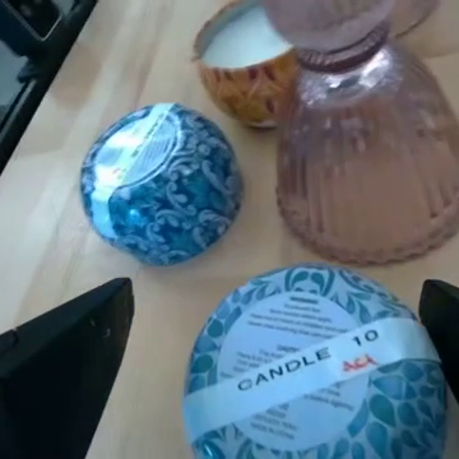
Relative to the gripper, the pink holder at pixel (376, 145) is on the right.
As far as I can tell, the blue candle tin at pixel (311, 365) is 3 inches from the camera.
